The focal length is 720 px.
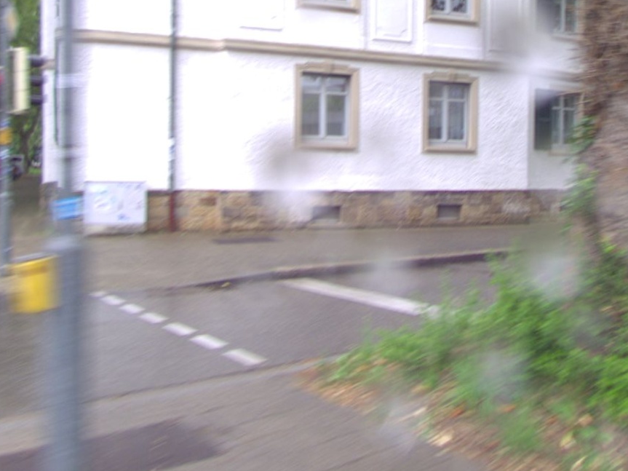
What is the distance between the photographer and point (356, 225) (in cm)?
1610

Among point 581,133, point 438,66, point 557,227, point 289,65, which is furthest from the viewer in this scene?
point 438,66

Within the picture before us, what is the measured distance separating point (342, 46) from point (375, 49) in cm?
80

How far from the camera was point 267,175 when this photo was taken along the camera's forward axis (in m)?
15.4

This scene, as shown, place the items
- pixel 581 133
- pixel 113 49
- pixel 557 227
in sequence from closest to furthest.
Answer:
pixel 557 227 < pixel 581 133 < pixel 113 49

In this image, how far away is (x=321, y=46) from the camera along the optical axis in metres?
15.4

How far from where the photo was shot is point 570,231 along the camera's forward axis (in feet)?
16.6

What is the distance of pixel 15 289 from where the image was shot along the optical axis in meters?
9.86

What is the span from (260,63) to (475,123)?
17.8 feet

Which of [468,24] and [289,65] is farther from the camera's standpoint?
[468,24]

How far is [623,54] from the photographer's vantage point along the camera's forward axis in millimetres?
4617

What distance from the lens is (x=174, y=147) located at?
14.9m

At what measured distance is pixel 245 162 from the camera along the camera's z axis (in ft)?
50.0

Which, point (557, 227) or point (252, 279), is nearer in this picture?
point (557, 227)

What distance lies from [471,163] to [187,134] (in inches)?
264

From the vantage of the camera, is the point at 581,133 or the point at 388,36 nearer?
the point at 581,133

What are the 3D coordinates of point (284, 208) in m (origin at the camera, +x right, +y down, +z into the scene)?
(-0.61, -0.56, 15.51)

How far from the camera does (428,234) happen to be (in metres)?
14.9

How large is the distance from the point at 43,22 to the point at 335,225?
926 cm

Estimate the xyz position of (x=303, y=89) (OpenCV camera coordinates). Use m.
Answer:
(-0.22, -3.06, 15.68)

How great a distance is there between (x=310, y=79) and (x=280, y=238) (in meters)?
4.07

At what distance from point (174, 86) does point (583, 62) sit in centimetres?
1116

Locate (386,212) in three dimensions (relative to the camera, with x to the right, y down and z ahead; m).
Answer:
(1.66, -0.49, 16.33)
